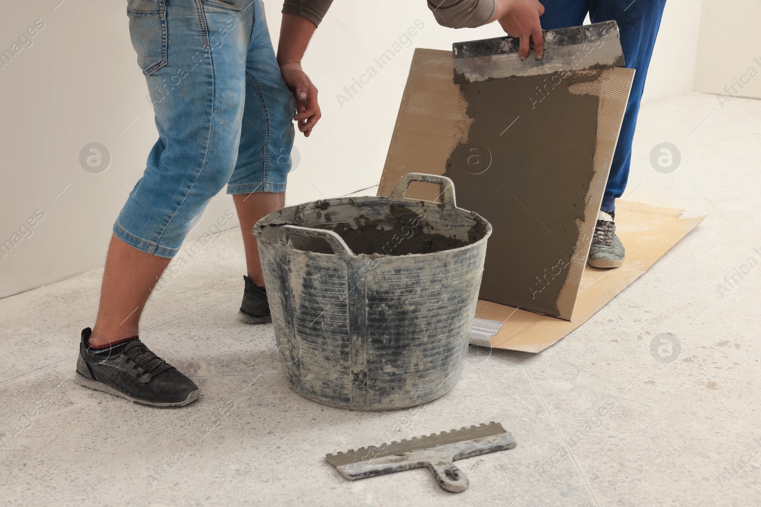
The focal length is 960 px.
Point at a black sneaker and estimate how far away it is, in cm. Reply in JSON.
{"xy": [132, 373], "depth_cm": 182.6}
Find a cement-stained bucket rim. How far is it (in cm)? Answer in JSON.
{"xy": [358, 200], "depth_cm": 195.9}
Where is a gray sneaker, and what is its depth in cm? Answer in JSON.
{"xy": [606, 243], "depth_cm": 241.5}
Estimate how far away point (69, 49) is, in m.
2.277
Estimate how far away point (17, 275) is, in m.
2.311
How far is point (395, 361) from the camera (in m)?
1.747
